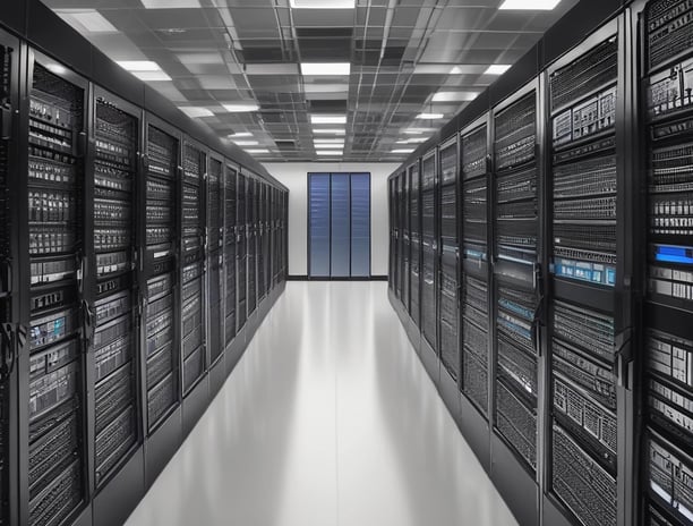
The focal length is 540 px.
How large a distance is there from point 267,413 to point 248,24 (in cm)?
291

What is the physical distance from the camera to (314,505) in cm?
254

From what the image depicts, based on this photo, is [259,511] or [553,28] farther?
[259,511]

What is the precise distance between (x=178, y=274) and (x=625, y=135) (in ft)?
8.37

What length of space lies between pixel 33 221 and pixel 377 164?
11869 millimetres

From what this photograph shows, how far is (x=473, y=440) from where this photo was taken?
10.4 ft

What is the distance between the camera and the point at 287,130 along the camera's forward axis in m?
8.79

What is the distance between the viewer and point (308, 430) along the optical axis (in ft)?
11.6

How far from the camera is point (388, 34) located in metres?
4.34

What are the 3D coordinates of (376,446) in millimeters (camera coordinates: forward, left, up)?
(3266, -182, -1107)

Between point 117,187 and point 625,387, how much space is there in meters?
2.09

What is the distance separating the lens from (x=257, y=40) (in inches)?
177

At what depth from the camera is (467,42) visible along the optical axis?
459 cm

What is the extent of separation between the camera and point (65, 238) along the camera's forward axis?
1899 millimetres

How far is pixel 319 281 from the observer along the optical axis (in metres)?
13.1

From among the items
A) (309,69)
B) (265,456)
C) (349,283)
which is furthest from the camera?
(349,283)

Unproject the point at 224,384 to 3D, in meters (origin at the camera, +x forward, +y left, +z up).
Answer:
(4.61, 1.04, -1.04)

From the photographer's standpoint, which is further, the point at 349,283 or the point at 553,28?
the point at 349,283

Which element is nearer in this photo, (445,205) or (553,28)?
(553,28)

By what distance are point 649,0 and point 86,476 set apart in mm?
2321

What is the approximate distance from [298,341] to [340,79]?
298cm

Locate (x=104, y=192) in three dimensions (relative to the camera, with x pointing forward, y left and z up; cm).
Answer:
(226, 101, 30)

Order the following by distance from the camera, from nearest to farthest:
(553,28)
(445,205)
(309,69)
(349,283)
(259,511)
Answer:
(553,28) → (259,511) → (445,205) → (309,69) → (349,283)
